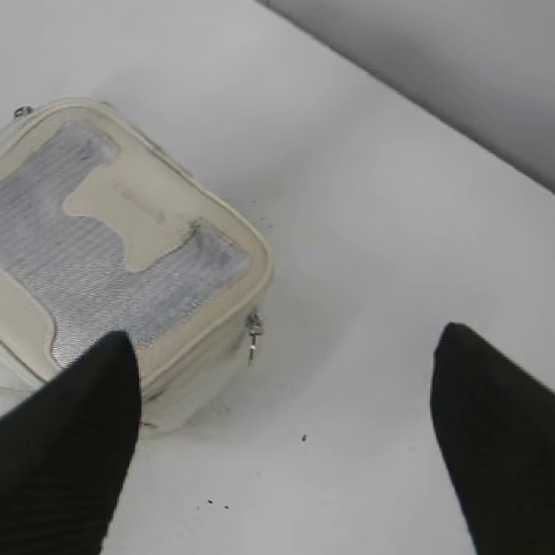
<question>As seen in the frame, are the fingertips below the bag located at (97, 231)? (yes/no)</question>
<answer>Yes.</answer>
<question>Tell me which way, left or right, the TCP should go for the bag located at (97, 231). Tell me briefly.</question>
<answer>Hmm, left.</answer>
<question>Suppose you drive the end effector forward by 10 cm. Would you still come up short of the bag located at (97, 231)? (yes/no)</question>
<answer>yes</answer>
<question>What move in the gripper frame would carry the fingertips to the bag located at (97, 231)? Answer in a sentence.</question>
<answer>You'd move 10.6 cm left, 4.8 cm down and 20.4 cm forward.</answer>
